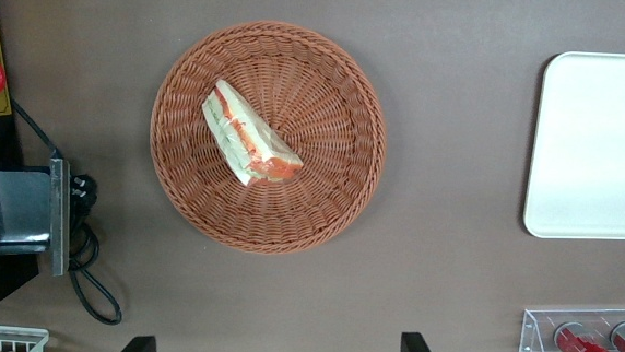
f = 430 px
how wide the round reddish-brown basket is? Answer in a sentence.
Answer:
The real-world width of the round reddish-brown basket is close to 11.6 inches.
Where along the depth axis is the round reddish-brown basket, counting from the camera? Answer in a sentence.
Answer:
The z-distance from the camera to the round reddish-brown basket is 22.3 inches.
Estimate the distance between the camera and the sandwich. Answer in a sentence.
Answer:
The range from the camera to the sandwich is 18.8 inches.
